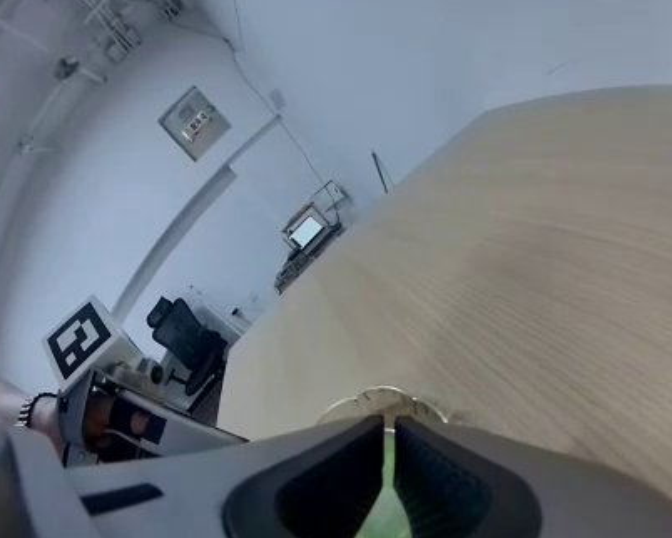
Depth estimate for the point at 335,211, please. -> around 265 centimeters
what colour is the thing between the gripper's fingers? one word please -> green
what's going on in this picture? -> a tilted wrist or gripper view shows a light wood-look tabletop in a white-walled room, with a black office chair, a lit screen and a black-and-white square marker off to the left.
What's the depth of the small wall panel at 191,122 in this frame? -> around 211 centimeters
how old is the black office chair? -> i can't tell the chair's age from a photo.
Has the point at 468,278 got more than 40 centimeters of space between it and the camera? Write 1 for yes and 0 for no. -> 0
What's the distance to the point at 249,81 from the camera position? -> around 207 centimeters
